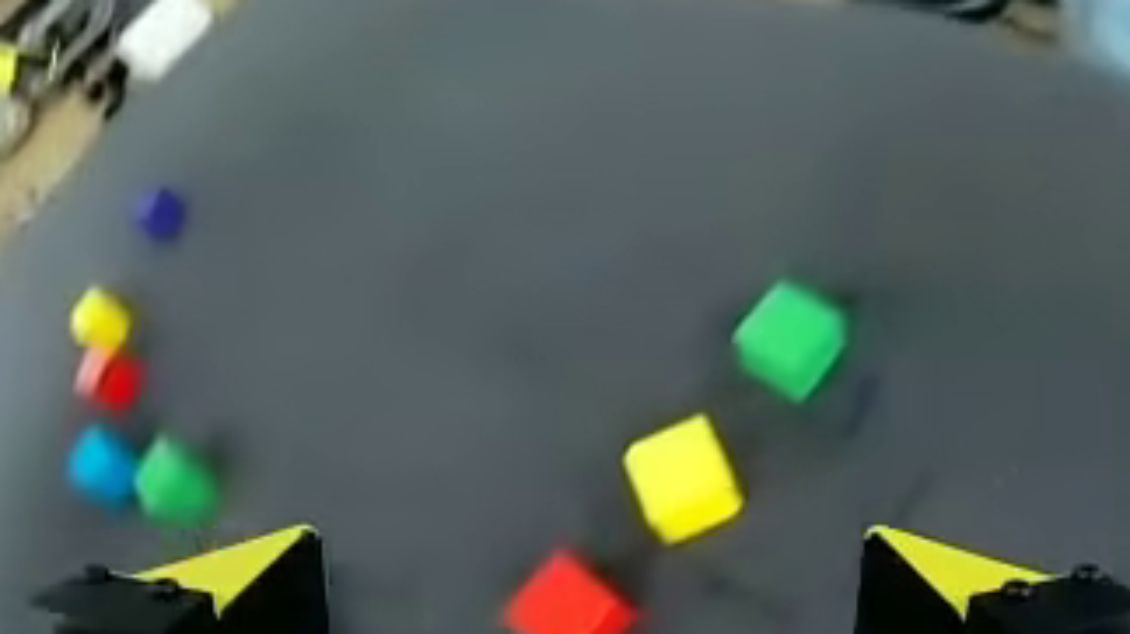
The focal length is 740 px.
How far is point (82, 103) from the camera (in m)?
2.587
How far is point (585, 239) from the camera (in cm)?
37.3
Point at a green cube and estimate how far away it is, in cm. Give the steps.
Pixel: (792, 338)
Edges: (752, 313), (830, 366)
Size in pixels = √((830 - 752)² + (366 - 313)²) = 94 px
True size ≈ 3.8 cm
Depth = focal length · true size / size in pixels = 740 · 3.8 / 94 = 29.9 cm
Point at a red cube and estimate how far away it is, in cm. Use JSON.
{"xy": [561, 611], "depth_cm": 23.9}
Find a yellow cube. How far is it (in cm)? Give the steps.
Pixel: (683, 478)
Edges: (638, 500), (724, 463)
Size in pixels = √((724 - 638)² + (500 - 463)²) = 94 px
True size ≈ 3.4 cm
Depth = focal length · true size / size in pixels = 740 · 3.4 / 94 = 26.8 cm
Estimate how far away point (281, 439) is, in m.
0.351
